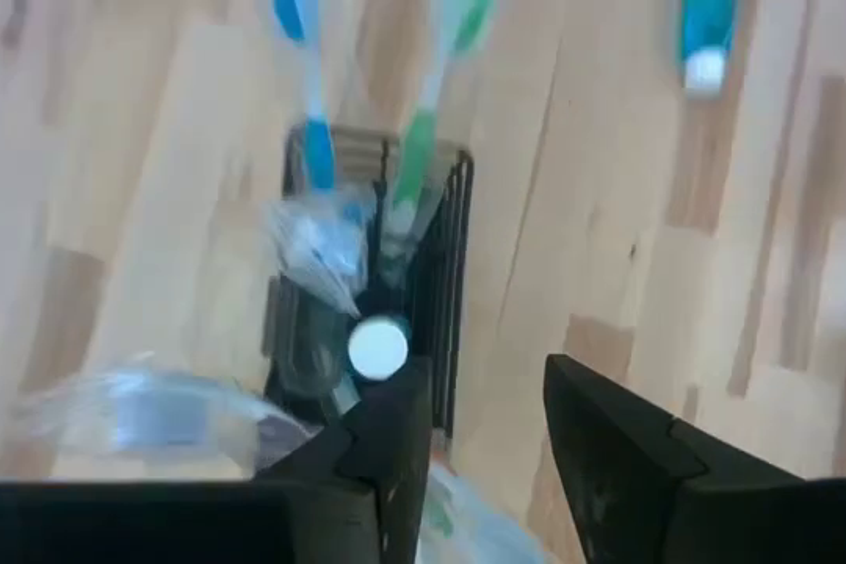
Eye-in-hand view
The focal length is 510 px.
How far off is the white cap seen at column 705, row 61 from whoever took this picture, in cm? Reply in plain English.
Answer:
Depth: 32.1 cm.
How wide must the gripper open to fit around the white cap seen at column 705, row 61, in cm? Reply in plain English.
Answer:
Best guess: 2.4 cm.
